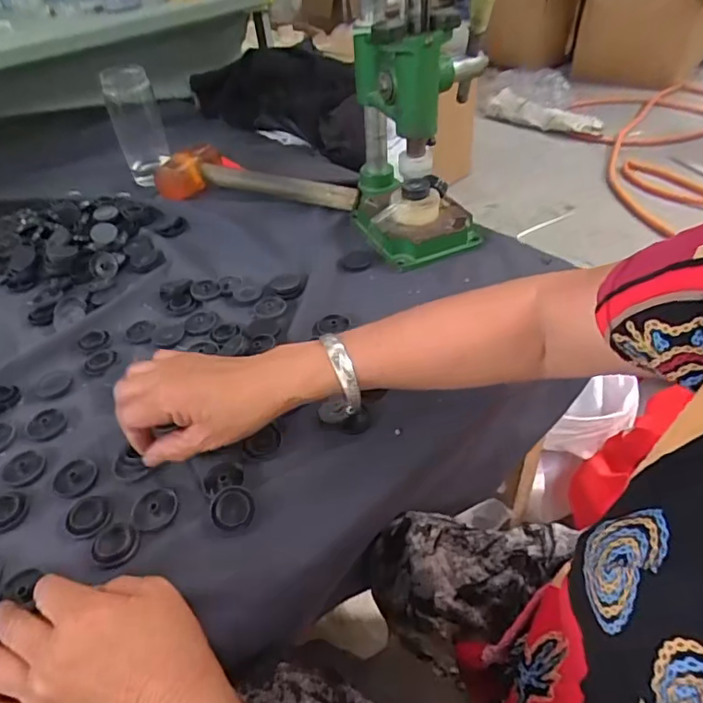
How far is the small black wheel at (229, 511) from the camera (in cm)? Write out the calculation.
Edge pixels: (232, 486), (232, 530)
Real span ≈ 3.3 cm
Span in pixels = 530 - 486 = 44 px
Focal length ≈ 530 px
Depth = focal length × real span / span in pixels = 530 × 3.3 / 44 = 39.8 cm
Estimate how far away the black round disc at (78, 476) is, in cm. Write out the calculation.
Edge pixels: (53, 478), (96, 478)
Real span ≈ 3.5 cm
Span in pixels = 96 - 53 = 43 px
Depth = focal length × real span / span in pixels = 530 × 3.5 / 43 = 43.1 cm
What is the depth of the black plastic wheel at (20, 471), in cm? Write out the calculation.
Edge pixels: (1, 469), (45, 469)
Real span ≈ 3.7 cm
Span in pixels = 45 - 1 = 44 px
Depth = focal length × real span / span in pixels = 530 × 3.7 / 44 = 44.6 cm
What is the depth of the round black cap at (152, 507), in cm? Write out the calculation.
Edge pixels: (132, 509), (178, 509)
Real span ≈ 3.4 cm
Span in pixels = 178 - 132 = 46 px
Depth = focal length × real span / span in pixels = 530 × 3.4 / 46 = 39.2 cm
